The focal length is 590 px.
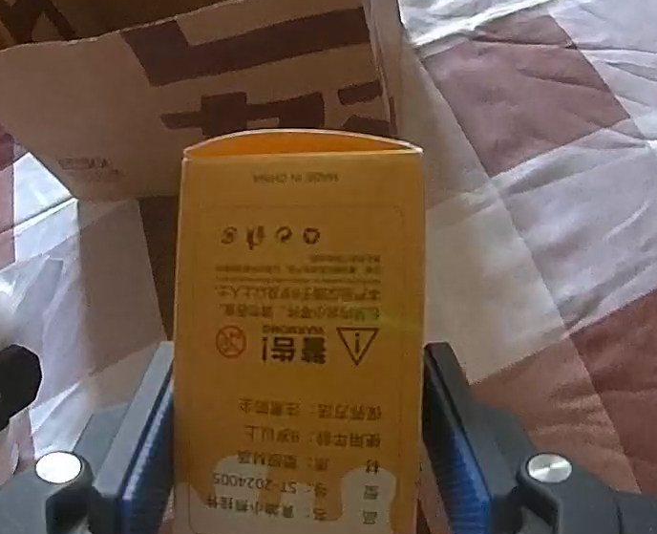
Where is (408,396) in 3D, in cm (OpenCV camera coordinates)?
(1.3, 2.2, 9.6)

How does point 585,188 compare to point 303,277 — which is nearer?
point 303,277

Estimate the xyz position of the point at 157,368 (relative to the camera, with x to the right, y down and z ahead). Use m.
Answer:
(-0.032, 0.020, 0.107)

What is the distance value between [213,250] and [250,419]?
0.101 feet

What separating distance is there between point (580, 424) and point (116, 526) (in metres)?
0.260

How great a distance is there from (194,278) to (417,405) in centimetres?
4.5

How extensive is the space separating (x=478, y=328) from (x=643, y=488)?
0.415ft

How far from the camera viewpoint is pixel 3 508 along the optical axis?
0.225ft

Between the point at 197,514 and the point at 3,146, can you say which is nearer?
the point at 197,514

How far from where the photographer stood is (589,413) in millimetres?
277

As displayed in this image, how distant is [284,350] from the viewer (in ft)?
0.327

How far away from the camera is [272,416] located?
0.325ft

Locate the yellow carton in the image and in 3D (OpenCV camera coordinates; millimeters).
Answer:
(305,352), at (-4, 14, 99)

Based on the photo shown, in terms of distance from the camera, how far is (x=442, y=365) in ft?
0.358

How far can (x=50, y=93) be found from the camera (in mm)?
258

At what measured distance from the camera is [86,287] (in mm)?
364

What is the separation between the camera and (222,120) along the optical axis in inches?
10.79

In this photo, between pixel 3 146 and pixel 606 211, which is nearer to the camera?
pixel 606 211
